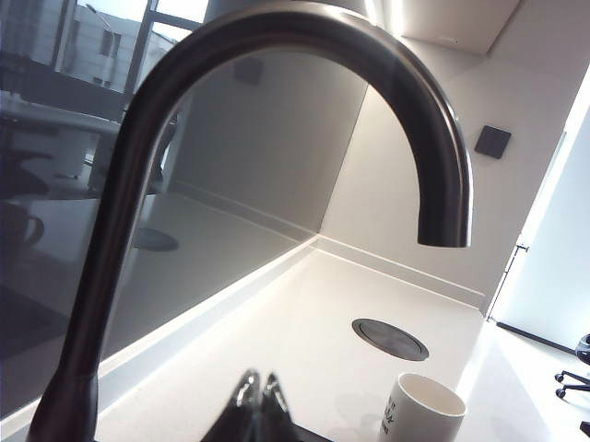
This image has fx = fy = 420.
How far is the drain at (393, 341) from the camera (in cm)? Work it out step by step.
Actual size ≈ 16.4 cm
Opposite edges: (354, 321), (427, 358)
Size in the image = √((427 − 354)² + (358 − 321)²) = 82 px
Depth = focal length × actual size / size in the image = 420 × 16.4 / 82 = 84.0 cm
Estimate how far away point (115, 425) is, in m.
0.430
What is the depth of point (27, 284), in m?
0.327
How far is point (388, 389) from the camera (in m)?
0.672
